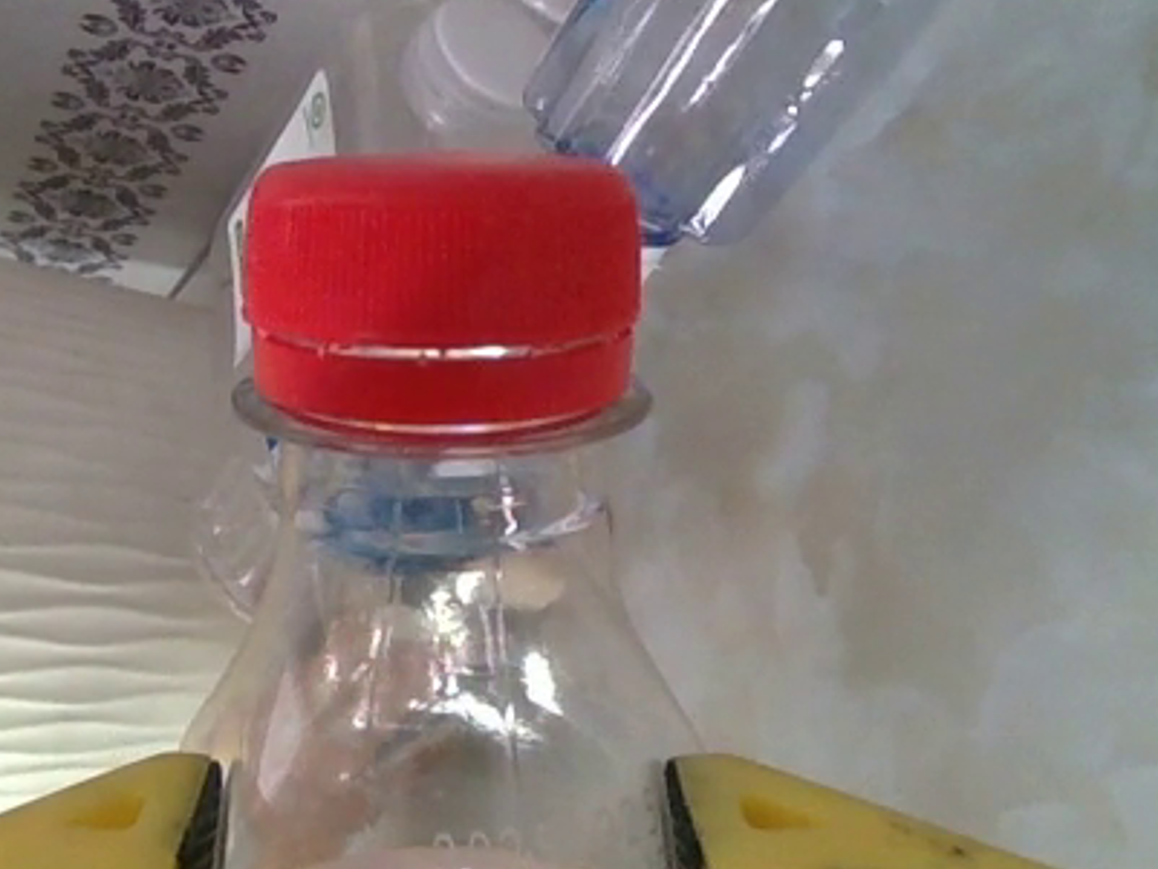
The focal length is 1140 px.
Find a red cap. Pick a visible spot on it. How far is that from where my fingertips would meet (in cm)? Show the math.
Where the fingertips would meet: at (447, 813), depth ≈ 9.3 cm
Red cap: at (440, 293), depth ≈ 7.1 cm
Ahead = object depth - fingertip depth = 7.1 - 9.3 = -2.2 cm
Right of the fingertips ≈ -0.1 cm
Down from the fingertips ≈ -4.1 cm
Total distance = √(ahead² + right² + down²) = √((-2.2)² + (-0.1)² + (-4.1)²) = 4.7 cm
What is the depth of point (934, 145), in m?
0.204
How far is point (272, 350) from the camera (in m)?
0.077
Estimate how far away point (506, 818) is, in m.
0.081
